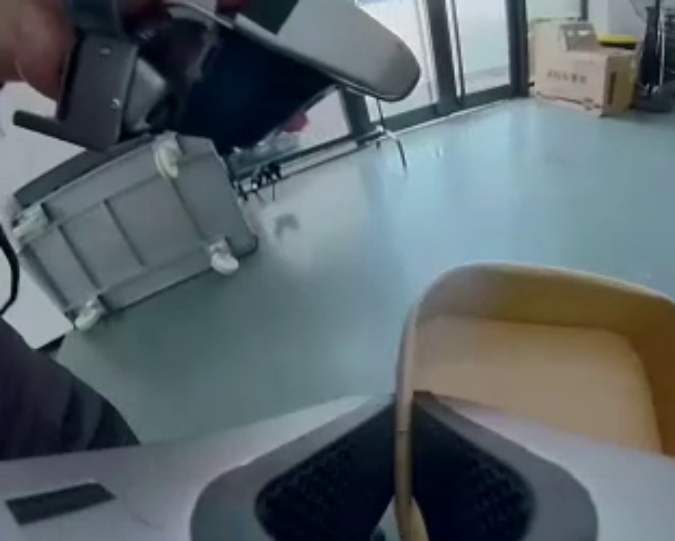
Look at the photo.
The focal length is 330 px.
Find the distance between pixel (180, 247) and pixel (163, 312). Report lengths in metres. approx. 0.292 metres
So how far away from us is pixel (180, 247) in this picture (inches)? approx. 57.5 inches
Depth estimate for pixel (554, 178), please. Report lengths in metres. approx. 1.346 metres
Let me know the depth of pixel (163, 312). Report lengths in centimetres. approx. 140.3 centimetres
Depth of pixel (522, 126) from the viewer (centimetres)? approx. 189.2 centimetres
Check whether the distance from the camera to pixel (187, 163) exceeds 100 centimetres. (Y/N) Y
